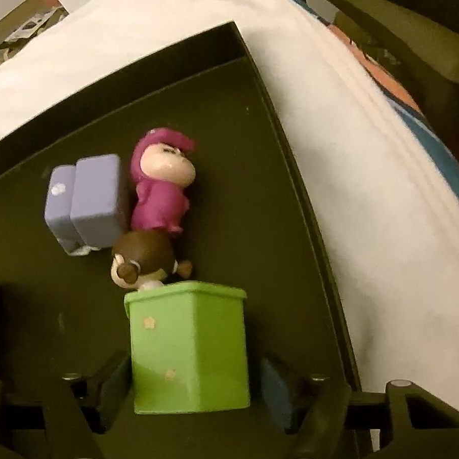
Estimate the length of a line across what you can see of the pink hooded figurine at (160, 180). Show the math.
True size: about 3.3 cm
Endpoints: (132, 176), (189, 185)
Apparent size = sqrt((189 - 132)^2 + (185 - 176)^2) = 58 px
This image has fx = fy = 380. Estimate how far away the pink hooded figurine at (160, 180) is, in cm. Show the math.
Depth = focal length * true size / apparent size = 380 * 3.3 / 58 = 21.6 cm
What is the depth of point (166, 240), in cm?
19.0
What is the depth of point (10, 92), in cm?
41.3
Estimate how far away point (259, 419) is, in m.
0.153
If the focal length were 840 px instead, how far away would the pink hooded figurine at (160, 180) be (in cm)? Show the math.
Depth = focal length * true size / apparent size = 840 * 3.3 / 58 = 47.8 cm
